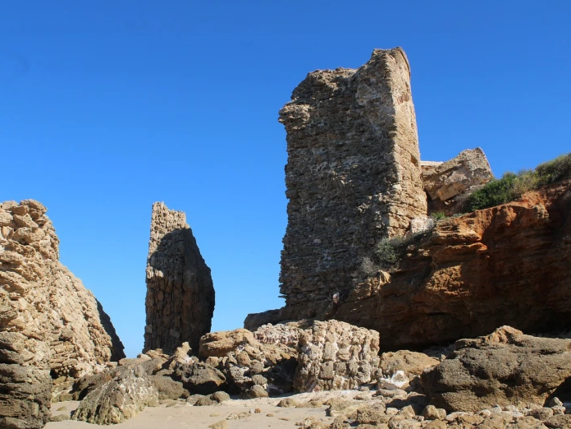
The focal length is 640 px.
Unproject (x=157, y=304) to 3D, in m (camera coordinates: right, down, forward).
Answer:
(-2.97, 2.09, 14.88)

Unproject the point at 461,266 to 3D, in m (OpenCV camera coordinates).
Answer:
(2.88, 0.85, 10.47)

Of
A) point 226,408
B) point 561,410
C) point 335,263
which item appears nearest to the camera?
point 561,410

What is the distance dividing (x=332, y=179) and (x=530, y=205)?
14.6ft

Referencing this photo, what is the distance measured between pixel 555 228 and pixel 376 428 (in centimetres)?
533

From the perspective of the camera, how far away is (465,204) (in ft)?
44.4

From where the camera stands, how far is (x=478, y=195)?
13.2 meters

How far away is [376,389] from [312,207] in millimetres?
5801

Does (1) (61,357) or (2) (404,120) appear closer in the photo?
(1) (61,357)

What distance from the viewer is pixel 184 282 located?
14.9 m

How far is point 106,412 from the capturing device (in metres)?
7.97

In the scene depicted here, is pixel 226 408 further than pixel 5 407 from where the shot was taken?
Yes

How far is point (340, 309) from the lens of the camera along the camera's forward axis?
38.3 ft

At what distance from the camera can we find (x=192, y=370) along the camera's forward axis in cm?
1028

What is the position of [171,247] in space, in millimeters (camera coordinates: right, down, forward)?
(-2721, 796, 15314)

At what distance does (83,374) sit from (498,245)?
7.49 metres

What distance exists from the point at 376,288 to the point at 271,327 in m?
2.27

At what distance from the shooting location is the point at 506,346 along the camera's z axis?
7.39m

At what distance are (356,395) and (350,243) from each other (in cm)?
500

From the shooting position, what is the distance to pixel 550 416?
6.18 meters

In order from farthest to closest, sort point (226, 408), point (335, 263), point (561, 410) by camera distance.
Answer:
1. point (335, 263)
2. point (226, 408)
3. point (561, 410)

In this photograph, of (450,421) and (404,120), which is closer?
(450,421)

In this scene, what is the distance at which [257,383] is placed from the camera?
9.57m
